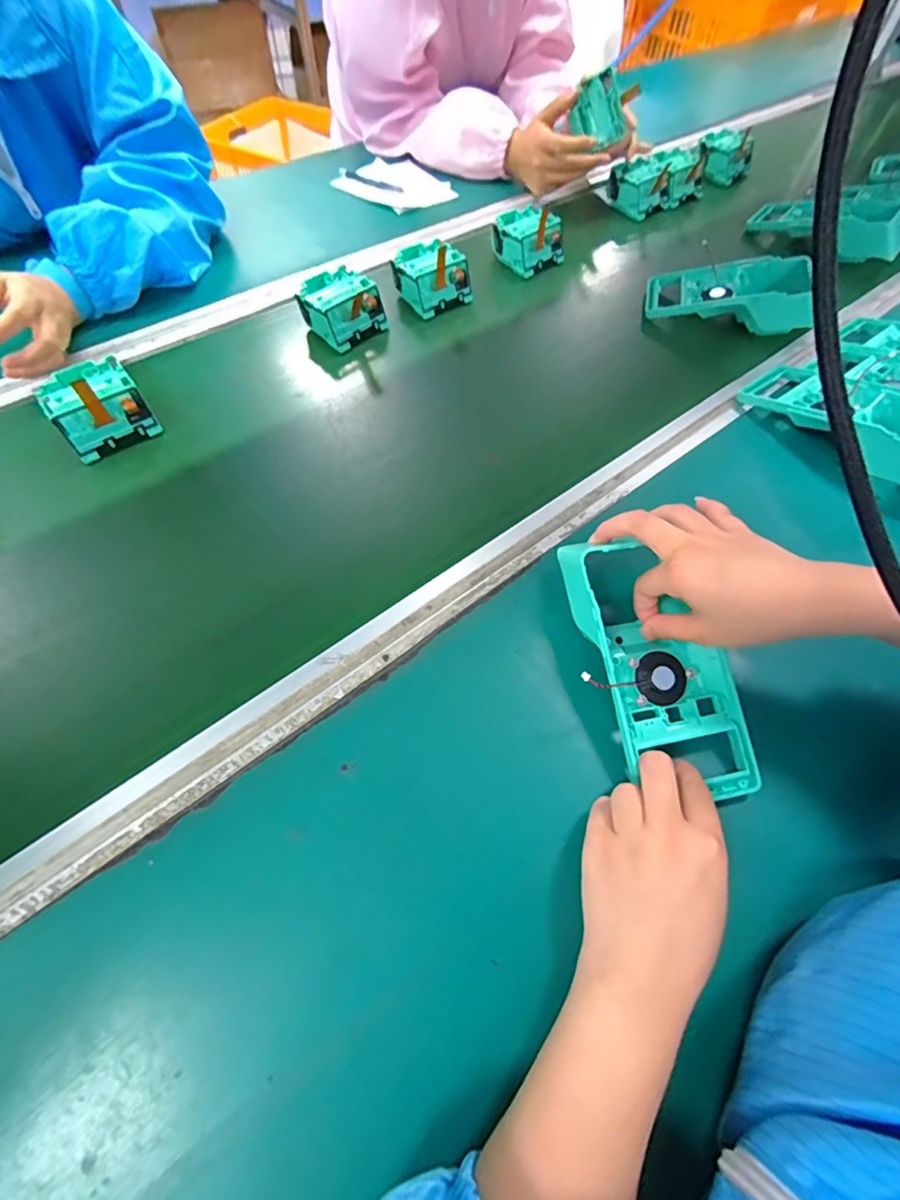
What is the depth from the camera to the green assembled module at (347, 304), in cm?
54.5
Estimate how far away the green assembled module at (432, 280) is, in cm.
58.3
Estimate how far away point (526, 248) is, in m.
0.610
